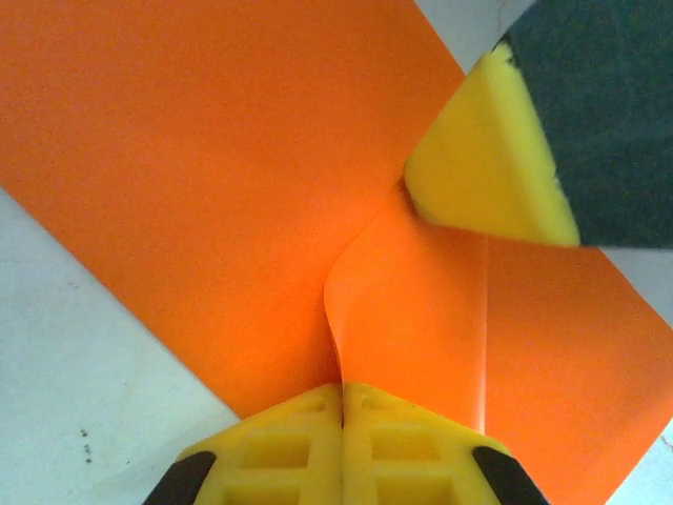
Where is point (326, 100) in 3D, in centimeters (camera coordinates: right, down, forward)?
(-0.2, -3.5, 9.7)

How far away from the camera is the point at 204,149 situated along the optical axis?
0.287ft

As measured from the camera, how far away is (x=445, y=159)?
0.082m

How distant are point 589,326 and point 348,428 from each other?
88 mm

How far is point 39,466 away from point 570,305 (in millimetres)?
132

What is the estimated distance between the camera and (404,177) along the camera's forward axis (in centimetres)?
9.9

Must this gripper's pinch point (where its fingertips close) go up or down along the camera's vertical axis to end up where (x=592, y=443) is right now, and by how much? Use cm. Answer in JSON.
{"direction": "down", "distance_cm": 2.1}

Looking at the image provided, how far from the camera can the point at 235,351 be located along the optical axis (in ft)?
0.292

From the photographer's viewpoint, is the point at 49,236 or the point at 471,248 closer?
the point at 49,236

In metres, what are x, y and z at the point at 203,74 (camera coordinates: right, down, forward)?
(-0.029, -0.038, 0.088)

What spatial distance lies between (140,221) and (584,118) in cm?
8.1

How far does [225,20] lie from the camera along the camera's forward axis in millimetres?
89

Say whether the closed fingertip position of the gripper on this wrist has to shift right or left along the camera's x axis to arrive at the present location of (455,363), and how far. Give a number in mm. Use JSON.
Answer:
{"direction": "right", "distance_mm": 29}

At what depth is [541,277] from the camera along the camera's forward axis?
0.115 meters

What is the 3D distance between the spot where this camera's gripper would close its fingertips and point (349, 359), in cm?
1.0

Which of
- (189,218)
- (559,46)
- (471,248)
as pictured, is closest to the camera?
(559,46)

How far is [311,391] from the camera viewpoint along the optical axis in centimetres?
8.5

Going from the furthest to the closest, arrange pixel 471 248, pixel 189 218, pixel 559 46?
pixel 471 248 → pixel 189 218 → pixel 559 46

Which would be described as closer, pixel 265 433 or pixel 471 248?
pixel 265 433

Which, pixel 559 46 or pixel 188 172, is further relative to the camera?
pixel 188 172

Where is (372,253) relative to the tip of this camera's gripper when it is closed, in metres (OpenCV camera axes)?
(0.007, -0.035, 0.004)

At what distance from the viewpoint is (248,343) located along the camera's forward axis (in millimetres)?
90

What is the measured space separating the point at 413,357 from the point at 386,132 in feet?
0.182

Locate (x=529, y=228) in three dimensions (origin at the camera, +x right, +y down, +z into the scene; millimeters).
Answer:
(32, -4, 69)

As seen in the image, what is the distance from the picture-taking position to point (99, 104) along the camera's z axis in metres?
0.081

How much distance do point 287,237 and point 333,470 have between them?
0.049m

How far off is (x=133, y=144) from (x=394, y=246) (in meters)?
0.061
